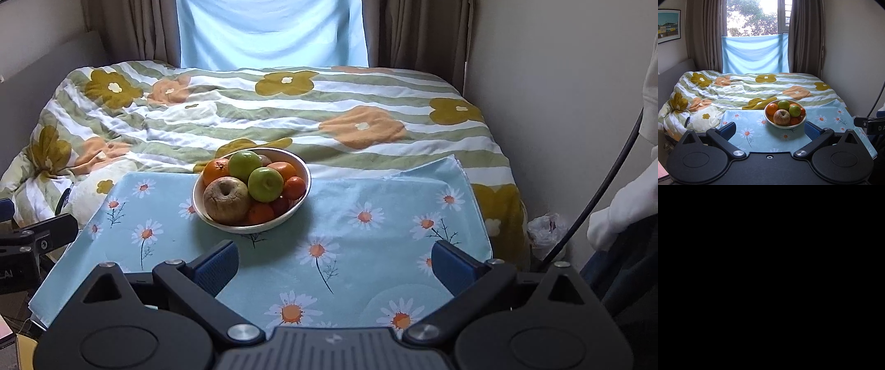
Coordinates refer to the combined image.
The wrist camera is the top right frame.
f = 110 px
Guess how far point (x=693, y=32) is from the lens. around 109.4 centimetres
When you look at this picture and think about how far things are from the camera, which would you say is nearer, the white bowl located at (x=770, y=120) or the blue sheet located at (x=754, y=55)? the white bowl
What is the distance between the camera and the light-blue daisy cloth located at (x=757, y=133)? around 42.4 centimetres
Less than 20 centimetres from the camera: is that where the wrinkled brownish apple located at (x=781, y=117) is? no
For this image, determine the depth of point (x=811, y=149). around 6.4 centimetres
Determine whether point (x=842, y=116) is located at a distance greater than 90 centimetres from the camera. no
